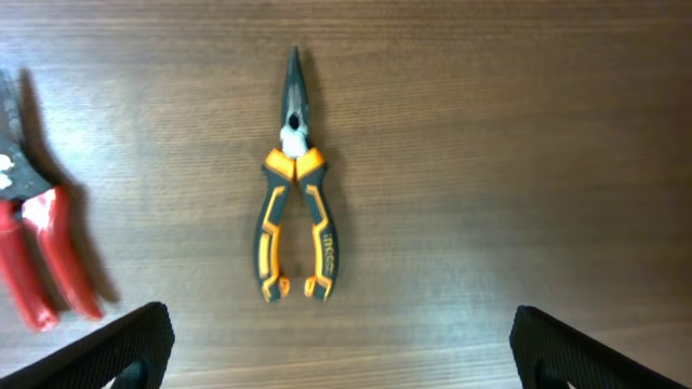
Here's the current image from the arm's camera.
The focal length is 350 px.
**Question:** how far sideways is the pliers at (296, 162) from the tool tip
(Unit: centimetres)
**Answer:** Left by 3 centimetres

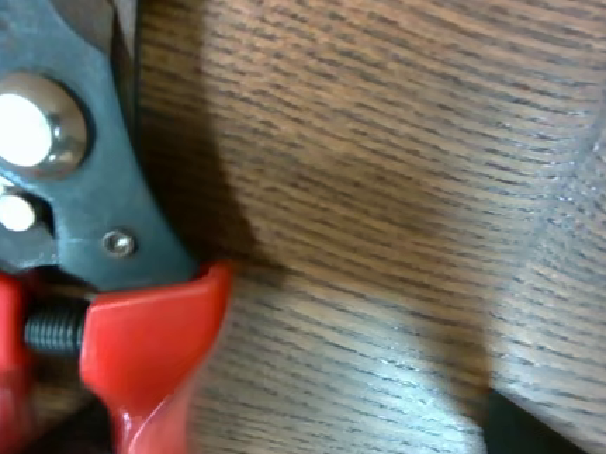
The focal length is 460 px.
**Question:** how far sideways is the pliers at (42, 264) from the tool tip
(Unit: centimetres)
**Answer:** Left by 4 centimetres

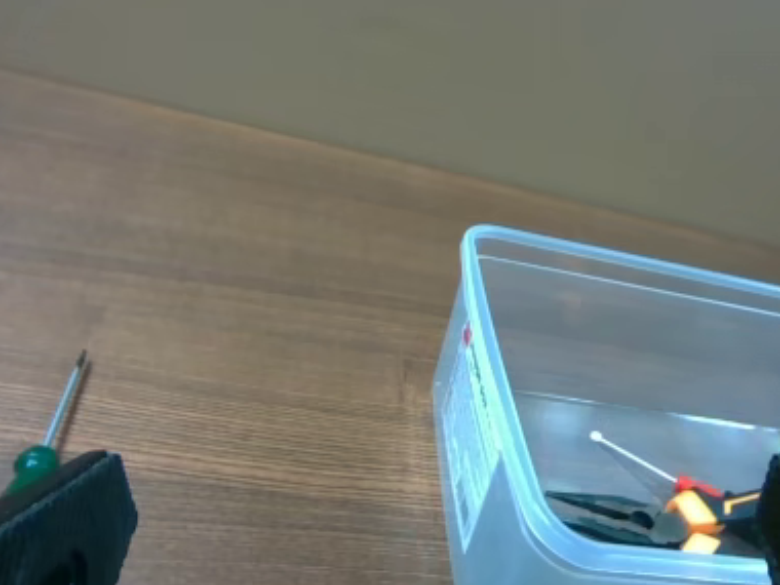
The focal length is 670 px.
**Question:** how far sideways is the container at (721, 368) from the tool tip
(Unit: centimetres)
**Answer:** Right by 16 centimetres

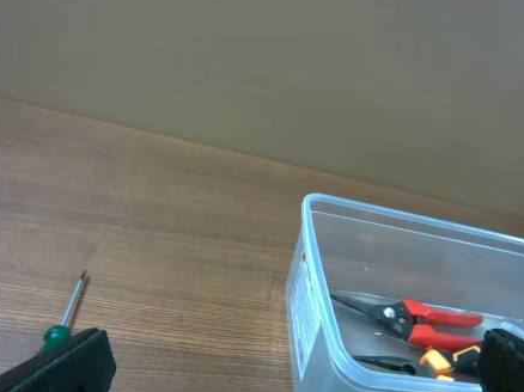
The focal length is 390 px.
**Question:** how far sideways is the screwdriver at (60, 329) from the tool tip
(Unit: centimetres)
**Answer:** Left by 16 centimetres

